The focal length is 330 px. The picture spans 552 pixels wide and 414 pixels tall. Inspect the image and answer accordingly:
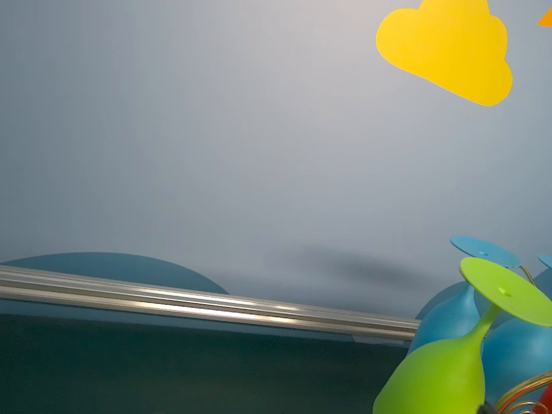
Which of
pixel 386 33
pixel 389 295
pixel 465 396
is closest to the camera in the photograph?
pixel 465 396

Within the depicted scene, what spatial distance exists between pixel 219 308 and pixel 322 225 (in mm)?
205

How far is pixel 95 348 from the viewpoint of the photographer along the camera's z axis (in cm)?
50.1

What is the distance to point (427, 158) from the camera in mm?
525

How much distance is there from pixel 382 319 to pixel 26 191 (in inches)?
23.13

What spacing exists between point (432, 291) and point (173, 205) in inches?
20.25

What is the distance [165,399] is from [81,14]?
0.442 metres

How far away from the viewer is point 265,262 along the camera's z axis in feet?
1.883

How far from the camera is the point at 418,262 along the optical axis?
2.001 feet

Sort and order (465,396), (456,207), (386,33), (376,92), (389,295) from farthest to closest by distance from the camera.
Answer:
(389,295)
(456,207)
(376,92)
(386,33)
(465,396)

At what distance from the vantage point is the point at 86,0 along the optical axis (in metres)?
0.409

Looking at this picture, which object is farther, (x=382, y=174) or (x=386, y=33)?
(x=382, y=174)

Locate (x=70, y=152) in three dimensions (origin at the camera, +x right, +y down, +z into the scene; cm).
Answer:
(-25.4, -6.3, 46.9)

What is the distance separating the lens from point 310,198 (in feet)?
1.754

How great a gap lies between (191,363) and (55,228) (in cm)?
25.9

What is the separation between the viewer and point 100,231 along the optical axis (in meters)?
0.517

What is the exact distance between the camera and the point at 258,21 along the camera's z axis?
1.418ft

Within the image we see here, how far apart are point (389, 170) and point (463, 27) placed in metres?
0.213

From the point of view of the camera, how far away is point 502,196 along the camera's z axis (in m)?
0.566

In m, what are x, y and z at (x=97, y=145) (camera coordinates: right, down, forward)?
(-0.223, -0.071, 0.469)

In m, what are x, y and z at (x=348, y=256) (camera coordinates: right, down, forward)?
(0.134, 0.087, 0.587)

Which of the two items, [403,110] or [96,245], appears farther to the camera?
[96,245]

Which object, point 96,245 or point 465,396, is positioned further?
point 96,245
